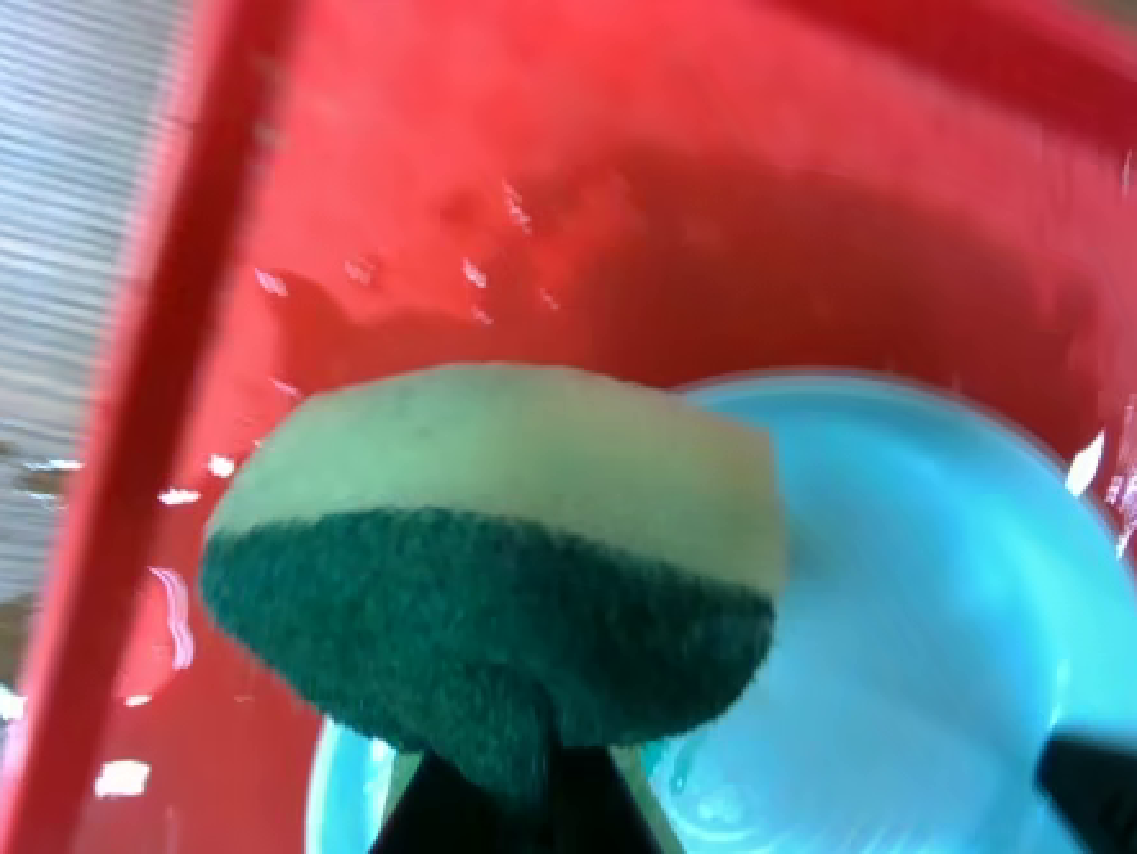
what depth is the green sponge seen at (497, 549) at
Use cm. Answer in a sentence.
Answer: Measured from the camera, the green sponge seen at (497, 549) is 7.3 cm away.
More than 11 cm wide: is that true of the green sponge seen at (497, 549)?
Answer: no
